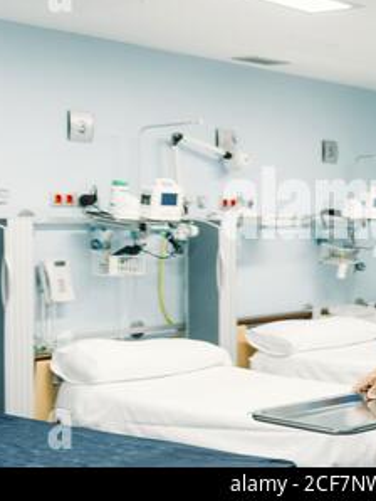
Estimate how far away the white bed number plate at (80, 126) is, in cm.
484.0
